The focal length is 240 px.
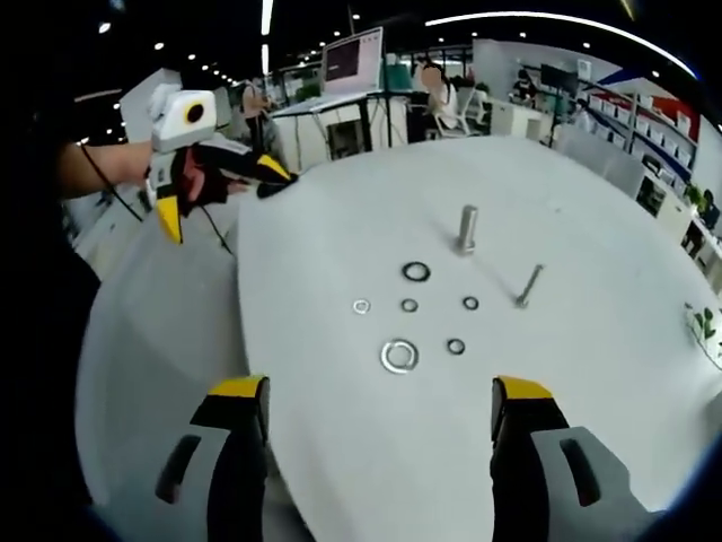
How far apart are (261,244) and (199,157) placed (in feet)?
0.610

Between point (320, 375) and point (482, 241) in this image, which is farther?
point (482, 241)

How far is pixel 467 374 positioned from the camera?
0.194 meters

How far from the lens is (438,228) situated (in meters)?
0.345

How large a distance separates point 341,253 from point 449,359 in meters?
0.197

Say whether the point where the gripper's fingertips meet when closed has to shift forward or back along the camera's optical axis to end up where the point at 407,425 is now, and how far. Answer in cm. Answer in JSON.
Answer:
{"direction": "forward", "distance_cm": 4.4}

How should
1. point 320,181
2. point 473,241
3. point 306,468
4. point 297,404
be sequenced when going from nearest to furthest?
point 306,468, point 297,404, point 473,241, point 320,181

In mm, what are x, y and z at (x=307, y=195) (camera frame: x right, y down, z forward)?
(-128, -165, 462)

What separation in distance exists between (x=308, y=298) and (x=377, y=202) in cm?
22.6

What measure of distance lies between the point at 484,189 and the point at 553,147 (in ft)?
12.678

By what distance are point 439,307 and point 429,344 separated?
0.154 feet

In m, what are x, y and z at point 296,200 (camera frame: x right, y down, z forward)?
(-0.150, -0.154, 0.455)

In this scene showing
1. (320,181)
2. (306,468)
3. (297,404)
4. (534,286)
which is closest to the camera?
(306,468)

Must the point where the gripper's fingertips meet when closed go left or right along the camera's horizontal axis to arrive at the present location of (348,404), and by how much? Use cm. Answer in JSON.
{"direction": "left", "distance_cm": 2.3}

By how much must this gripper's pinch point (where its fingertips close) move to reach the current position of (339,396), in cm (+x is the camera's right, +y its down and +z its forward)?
(-3.1, 4.6, 6.7)

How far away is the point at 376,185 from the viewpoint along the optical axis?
0.464 meters

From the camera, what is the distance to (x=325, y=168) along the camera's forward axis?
1.856 feet

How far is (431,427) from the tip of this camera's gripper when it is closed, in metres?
0.089

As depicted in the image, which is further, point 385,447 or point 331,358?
point 331,358

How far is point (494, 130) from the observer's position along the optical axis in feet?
8.757

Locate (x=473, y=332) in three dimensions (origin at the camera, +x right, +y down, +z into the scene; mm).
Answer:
(105, 57, 223)

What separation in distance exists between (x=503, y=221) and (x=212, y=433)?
1.408ft

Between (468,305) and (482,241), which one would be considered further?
(482,241)

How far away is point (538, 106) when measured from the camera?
248.4 cm

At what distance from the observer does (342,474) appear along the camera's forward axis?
0.143 m

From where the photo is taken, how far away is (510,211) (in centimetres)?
36.9

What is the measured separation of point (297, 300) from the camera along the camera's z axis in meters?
0.274
